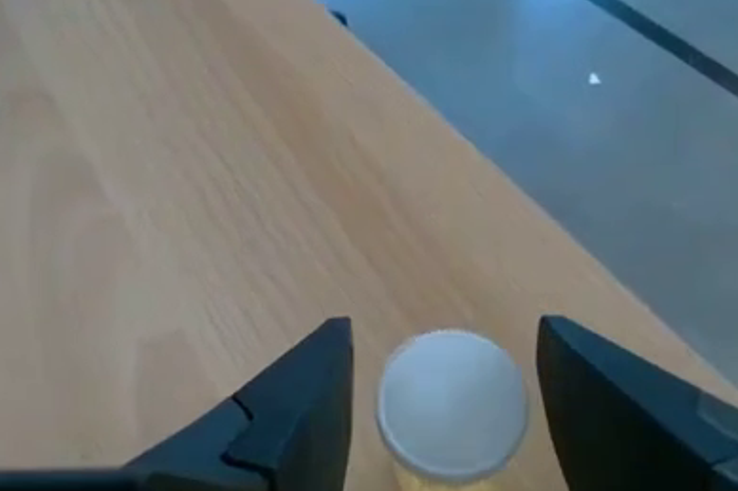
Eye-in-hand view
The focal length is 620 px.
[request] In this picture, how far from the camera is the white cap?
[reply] ~103 mm
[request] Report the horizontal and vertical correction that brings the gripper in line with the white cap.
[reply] left: 2 mm, down: 6 mm
